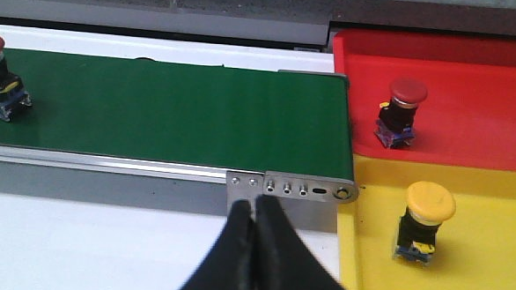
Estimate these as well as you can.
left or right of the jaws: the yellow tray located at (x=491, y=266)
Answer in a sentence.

For the yellow tray located at (x=491, y=266), it's right.

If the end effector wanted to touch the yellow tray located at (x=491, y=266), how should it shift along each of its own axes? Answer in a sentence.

You'd move 205 mm to the right, 187 mm down and 214 mm forward.

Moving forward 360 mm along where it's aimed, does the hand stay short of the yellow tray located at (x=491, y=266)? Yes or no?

No

